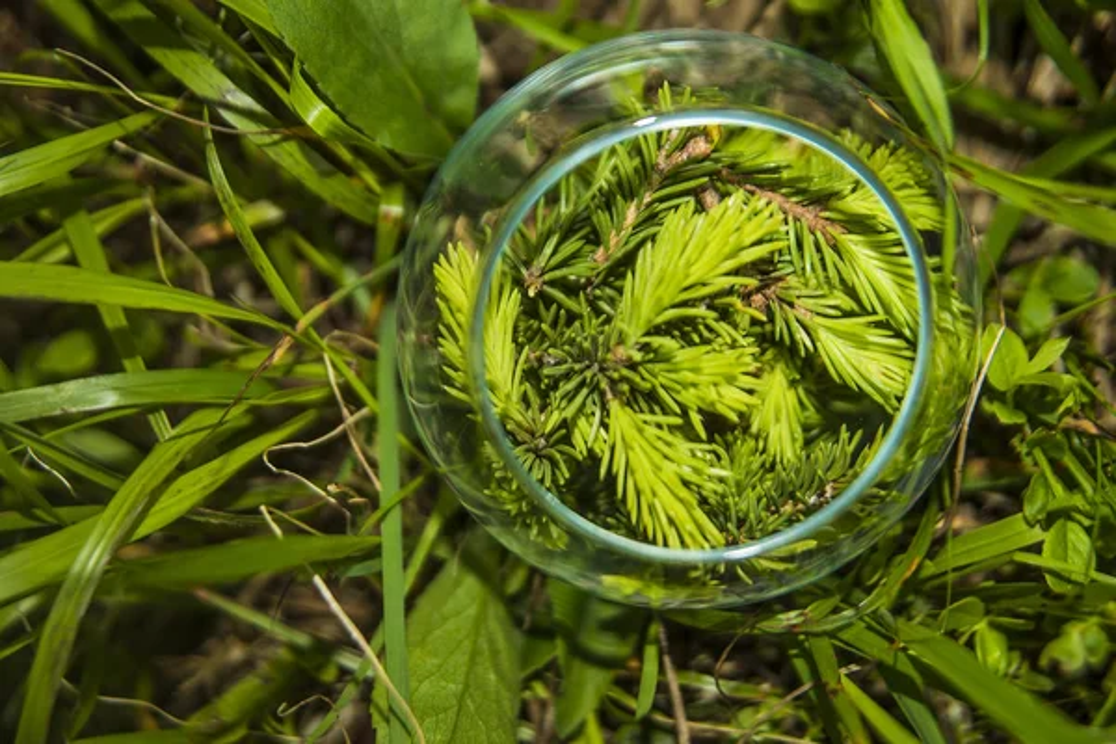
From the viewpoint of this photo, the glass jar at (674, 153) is 275 millimetres away.
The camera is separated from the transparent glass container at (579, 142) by 266 millimetres.
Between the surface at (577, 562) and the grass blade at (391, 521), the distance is 41 millimetres.
